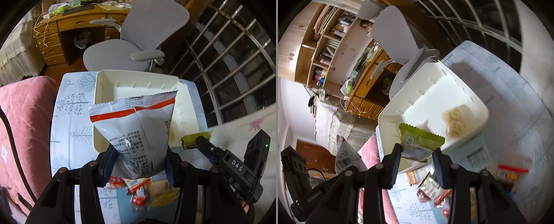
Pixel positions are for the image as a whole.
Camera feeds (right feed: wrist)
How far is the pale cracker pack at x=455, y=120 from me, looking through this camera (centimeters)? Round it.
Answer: 26
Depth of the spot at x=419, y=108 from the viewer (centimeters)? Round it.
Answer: 41
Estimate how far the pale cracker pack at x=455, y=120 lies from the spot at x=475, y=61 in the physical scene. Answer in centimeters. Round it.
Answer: 23
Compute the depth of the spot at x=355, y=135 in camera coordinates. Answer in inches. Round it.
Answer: 63
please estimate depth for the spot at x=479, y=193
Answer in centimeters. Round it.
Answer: 5
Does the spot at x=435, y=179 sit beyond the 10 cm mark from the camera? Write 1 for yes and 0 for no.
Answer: 1
